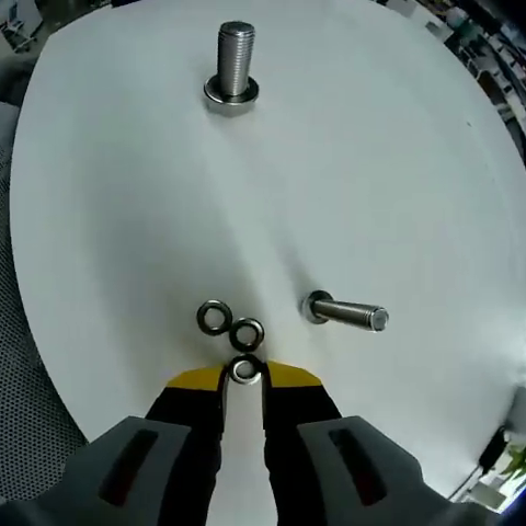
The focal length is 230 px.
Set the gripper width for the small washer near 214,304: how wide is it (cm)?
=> 1.9 centimetres
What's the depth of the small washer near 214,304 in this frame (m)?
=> 0.124 metres
